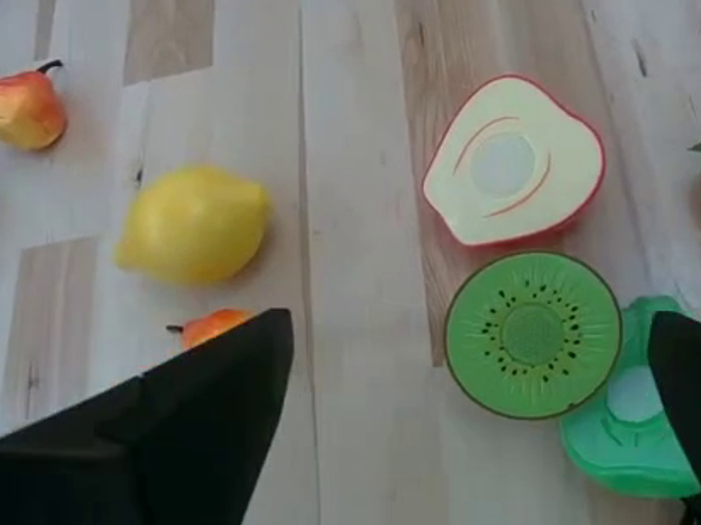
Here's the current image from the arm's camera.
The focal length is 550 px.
Q: 0.11 m wide hole, the yellow lemon pass or not
A: Yep.
